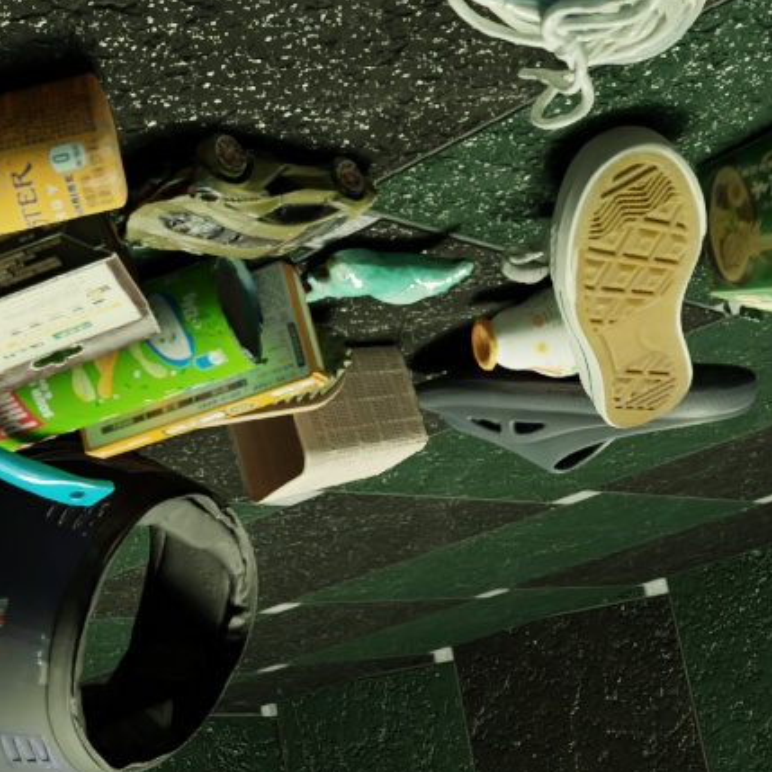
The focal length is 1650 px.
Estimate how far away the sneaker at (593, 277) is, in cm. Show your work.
Opposite edges: (652, 129), (511, 369)
Physical size parallel to the image plane: about 16.3 cm
Apparent size = sqrt((652 - 511)^2 + (369 - 129)^2) = 278 px
Depth = focal length * physical size / apparent size = 1650 * 16.3 / 278 = 96.7 cm
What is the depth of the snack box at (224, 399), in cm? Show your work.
Opposite edges: (82, 434), (325, 347)
Physical size parallel to the image plane: about 15.4 cm
Apparent size = sqrt((325 - 82)^2 + (434 - 347)^2) = 258 px
Depth = focal length * physical size / apparent size = 1650 * 15.4 / 258 = 98.5 cm
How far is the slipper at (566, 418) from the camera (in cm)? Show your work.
Opposite edges: (419, 405), (757, 394)
Physical size parallel to the image plane: about 24.0 cm
Apparent size = sqrt((757 - 419)^2 + (405 - 394)^2) = 338 px
Depth = focal length * physical size / apparent size = 1650 * 24.0 / 338 = 117.2 cm
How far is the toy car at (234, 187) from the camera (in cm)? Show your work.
Opposite edges: (145, 185), (369, 210)
Physical size parallel to the image plane: about 11.3 cm
Apparent size = sqrt((369 - 145)^2 + (210 - 185)^2) = 225 px
Depth = focal length * physical size / apparent size = 1650 * 11.3 / 225 = 82.9 cm
